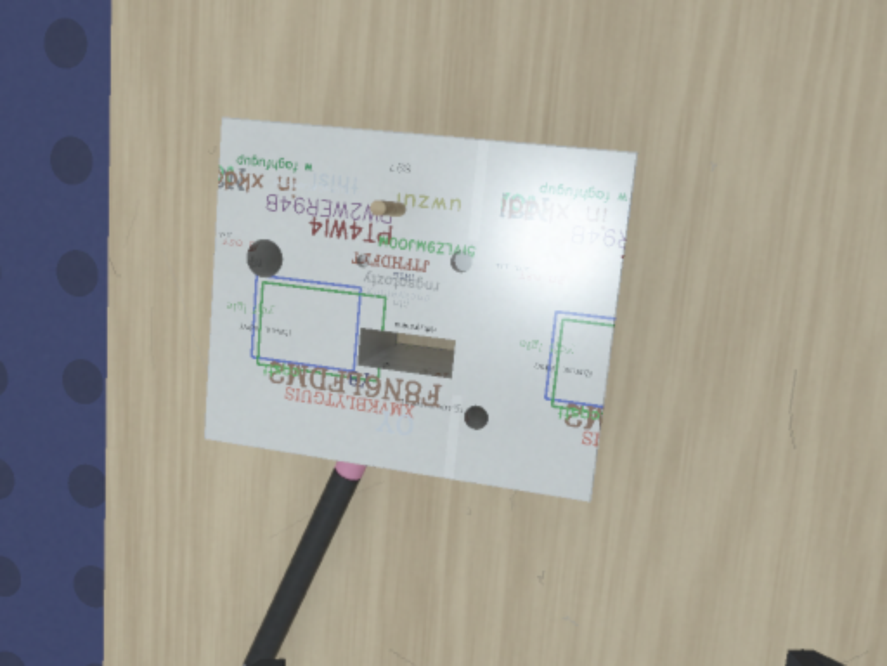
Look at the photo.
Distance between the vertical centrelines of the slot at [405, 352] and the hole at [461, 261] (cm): 3
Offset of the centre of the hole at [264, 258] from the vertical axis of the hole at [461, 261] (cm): 6
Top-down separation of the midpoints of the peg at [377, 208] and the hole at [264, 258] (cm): 4
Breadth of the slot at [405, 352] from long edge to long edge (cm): 1
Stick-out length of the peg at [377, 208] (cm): 2
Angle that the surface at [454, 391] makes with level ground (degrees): 0
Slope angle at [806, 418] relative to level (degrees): 0
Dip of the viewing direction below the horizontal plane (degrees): 76
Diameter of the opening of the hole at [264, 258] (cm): 1
